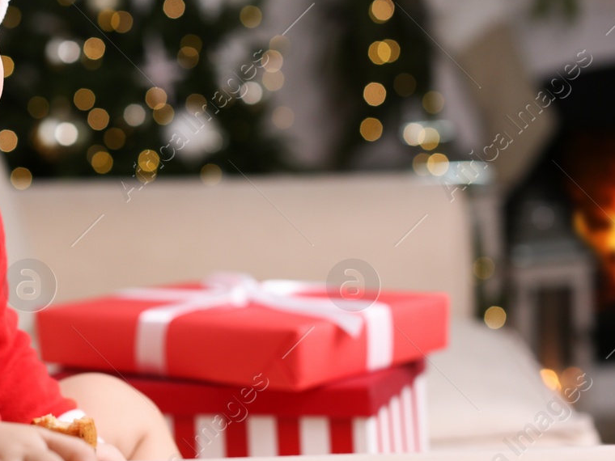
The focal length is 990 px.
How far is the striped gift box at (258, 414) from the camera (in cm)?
92.9
